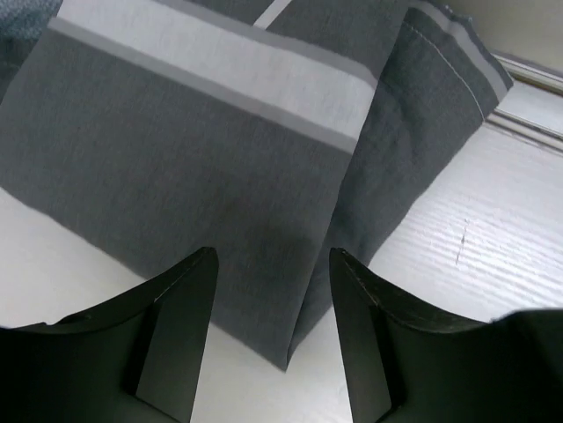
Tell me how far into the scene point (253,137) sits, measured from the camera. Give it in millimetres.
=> Looks like 163 mm.
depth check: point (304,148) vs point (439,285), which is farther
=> I think point (439,285).
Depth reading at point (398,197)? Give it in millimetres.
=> It's roughly 175 mm from the lens.
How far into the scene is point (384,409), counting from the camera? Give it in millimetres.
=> 75 mm.
